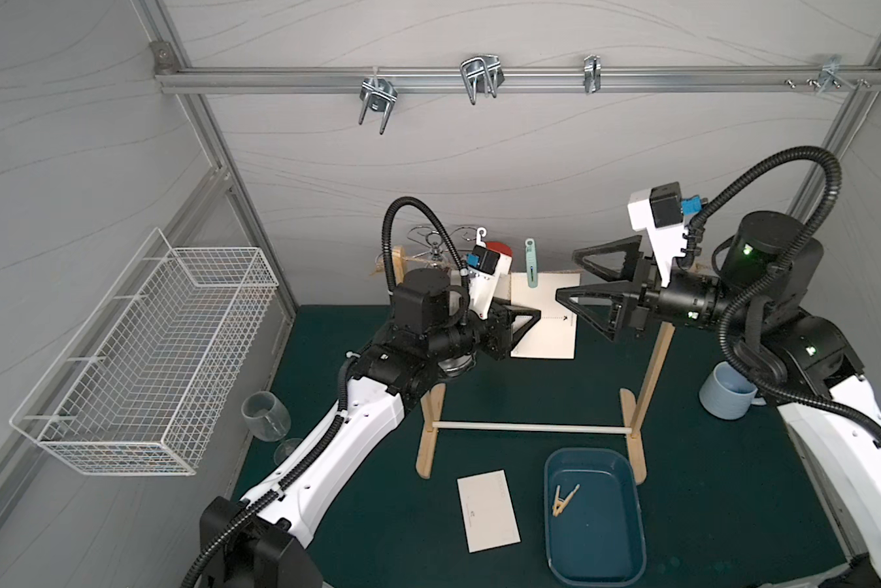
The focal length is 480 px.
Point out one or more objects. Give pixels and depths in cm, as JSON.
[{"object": "right metal bracket", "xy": [831, 74], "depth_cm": 78.6}, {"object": "aluminium cross bar", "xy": [878, 78], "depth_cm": 80.6}, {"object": "white wire basket", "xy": [170, 345], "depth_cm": 73.6}, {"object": "small metal bracket", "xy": [593, 81], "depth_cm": 79.6}]
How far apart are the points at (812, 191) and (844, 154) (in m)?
0.084
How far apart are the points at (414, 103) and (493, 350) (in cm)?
51.7
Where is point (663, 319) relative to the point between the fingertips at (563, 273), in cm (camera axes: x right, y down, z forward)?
10.0, 5.4, -3.5
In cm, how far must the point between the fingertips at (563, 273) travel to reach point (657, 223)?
12.1
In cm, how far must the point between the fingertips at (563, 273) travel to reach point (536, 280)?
15.6
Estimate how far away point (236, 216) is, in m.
1.012
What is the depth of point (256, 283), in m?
0.753
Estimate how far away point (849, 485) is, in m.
0.427
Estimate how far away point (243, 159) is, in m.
0.945
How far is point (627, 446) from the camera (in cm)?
98.1
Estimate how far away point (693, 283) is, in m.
0.484
